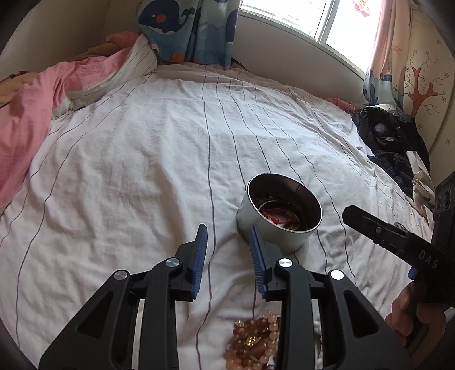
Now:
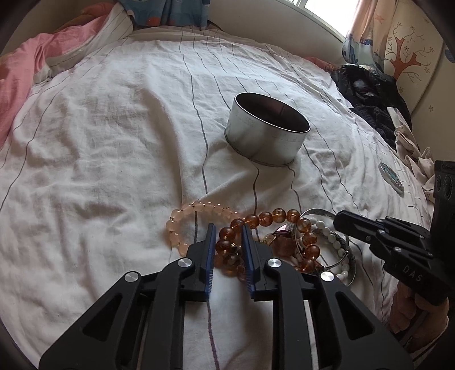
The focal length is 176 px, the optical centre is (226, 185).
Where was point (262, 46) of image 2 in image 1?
[285, 89]
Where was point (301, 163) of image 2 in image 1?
[308, 246]
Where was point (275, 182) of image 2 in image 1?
hidden
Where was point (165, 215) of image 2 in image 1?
hidden
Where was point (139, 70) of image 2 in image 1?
[156, 126]
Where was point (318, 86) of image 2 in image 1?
[339, 135]
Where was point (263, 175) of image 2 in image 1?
hidden
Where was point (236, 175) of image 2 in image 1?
[239, 275]
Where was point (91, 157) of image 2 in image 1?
[106, 240]
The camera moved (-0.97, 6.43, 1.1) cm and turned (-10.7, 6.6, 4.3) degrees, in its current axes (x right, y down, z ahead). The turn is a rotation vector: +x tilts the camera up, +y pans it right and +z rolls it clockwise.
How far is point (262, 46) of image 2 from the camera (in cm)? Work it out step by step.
Match in image 1: (285, 89)
Lens distortion: too large to triangulate
Estimated depth ≈ 68.7 cm
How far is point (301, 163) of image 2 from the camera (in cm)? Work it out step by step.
Match in image 1: (308, 246)
Lens distortion: too large to triangulate
Estimated depth ≈ 21.4 cm
